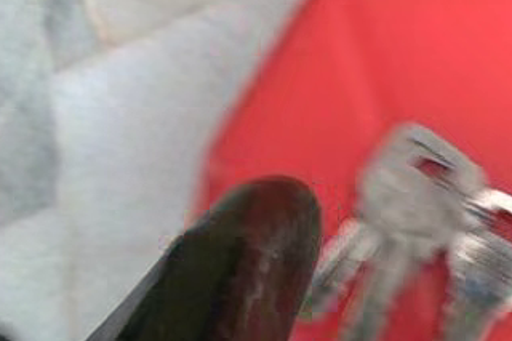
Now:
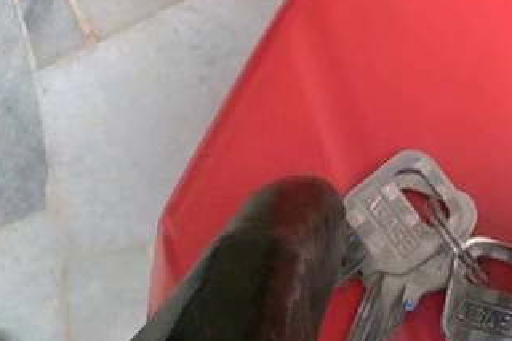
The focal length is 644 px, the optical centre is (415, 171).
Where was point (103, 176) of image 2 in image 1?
[112, 177]
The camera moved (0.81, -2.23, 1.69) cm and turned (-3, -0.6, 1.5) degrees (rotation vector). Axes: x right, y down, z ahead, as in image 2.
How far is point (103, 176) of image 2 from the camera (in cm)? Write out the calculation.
Same point in image 1: (112, 177)
Lens distortion: small
Without the rotation = (112, 177) rotated by (3, 0.6, -1.5) degrees = (120, 151)
Disparity in y = 151 - 176 = -25 px
Pixels from centre = 151 - 171 = -20 px
Depth = (focal length * move down - pixels from centre * move ahead) / disparity = (644 * (-2.23) - (-20) * 1.69) / (-25) = (-1436.12 - (-33.8)) / (-25) = -1402.32 / (-25) = 56.1 cm
